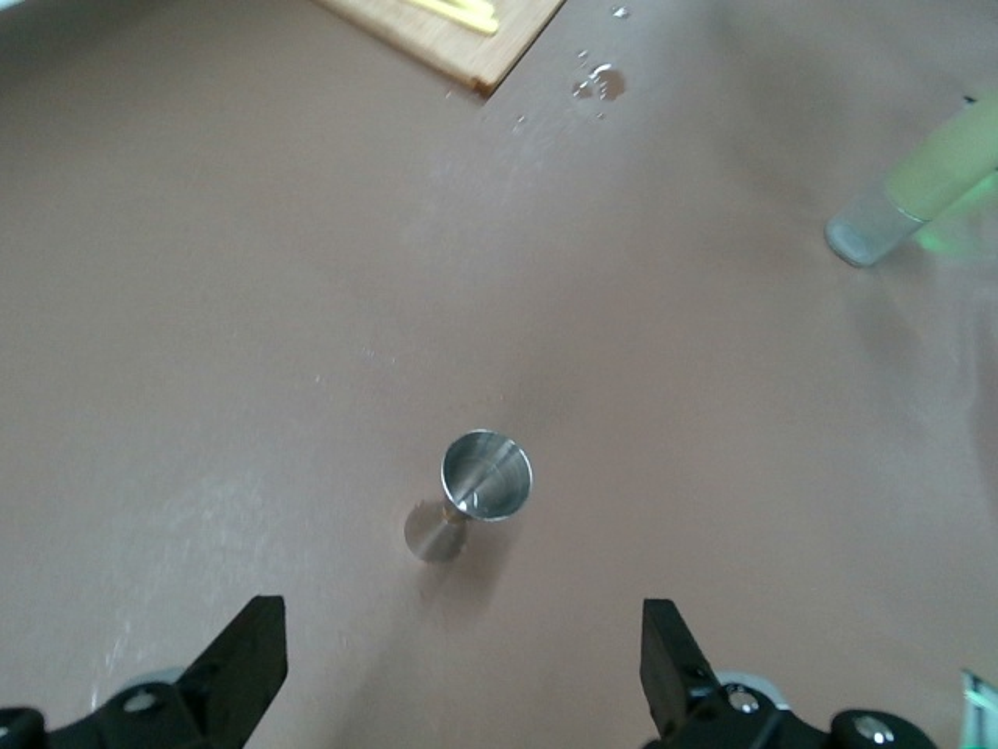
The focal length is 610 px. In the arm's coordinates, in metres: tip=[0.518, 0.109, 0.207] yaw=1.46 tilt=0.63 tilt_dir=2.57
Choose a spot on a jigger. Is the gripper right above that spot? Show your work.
Jigger: at (487, 476)
Going straight down, the gripper lands at: (373, 651)
Error right in the image ≈ 0.042 m
Error up in the image ≈ 0.081 m
Image right, in the arm's axes = (cos(yaw), sin(yaw)) = (cos(1.46), sin(1.46)) = (0.111, 0.994)
Image up, in the arm's axes = (-sin(yaw), cos(yaw)) = (-0.994, 0.111)
Move = error right · image right + error up · image up = 0.042 · (0.111, 0.994) + 0.081 · (-0.994, 0.111) = (-0.076, 0.051) m
Goal = tip + move = (0.518, 0.109) + (-0.076, 0.051) = (0.442, 0.160) m
Length of the move = √((-0.076)² + 0.051²) = 0.092 m
Lined up (within 0.02 m)? 0.092 ≥ 0.02, so no
